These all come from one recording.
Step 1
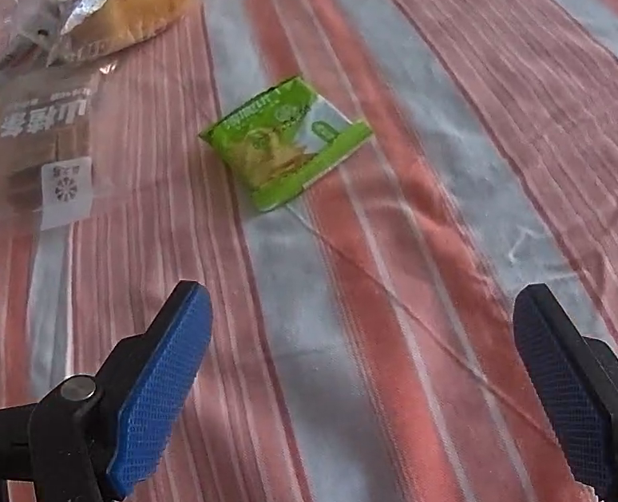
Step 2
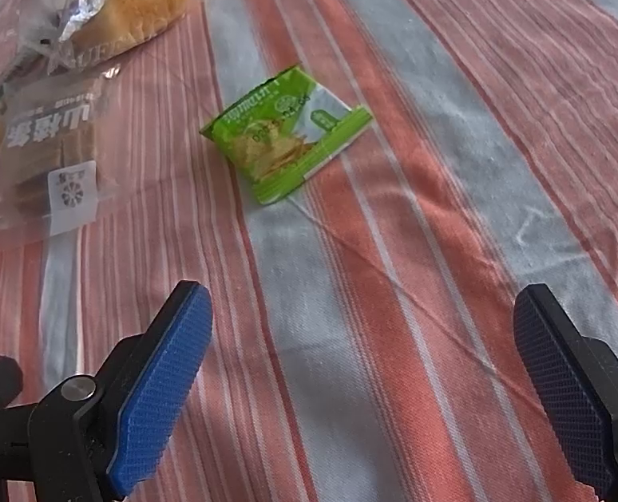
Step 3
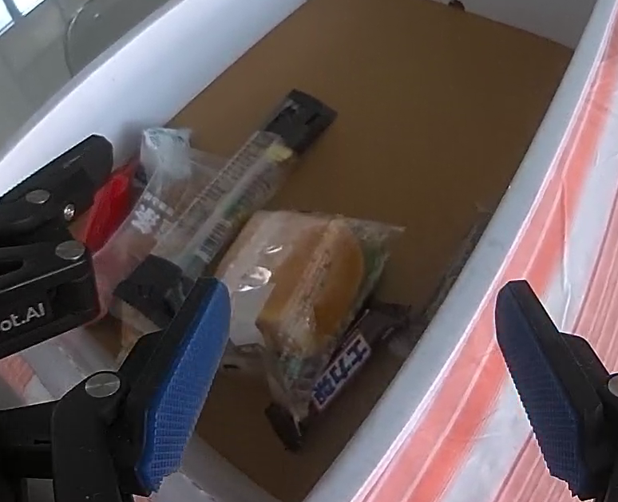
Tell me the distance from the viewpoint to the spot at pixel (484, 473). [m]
0.247 meters
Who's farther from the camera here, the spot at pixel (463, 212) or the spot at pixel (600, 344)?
the spot at pixel (463, 212)
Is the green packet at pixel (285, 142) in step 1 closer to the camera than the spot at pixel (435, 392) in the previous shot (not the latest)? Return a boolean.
false
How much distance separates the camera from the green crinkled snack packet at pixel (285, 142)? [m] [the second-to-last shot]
0.197 meters
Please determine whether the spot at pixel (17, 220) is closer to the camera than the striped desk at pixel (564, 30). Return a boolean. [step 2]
false
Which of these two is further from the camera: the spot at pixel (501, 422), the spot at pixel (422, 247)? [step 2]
the spot at pixel (422, 247)
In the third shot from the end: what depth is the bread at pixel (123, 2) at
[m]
0.252 meters
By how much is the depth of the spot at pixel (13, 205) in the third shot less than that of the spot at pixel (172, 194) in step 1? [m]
0.081 meters
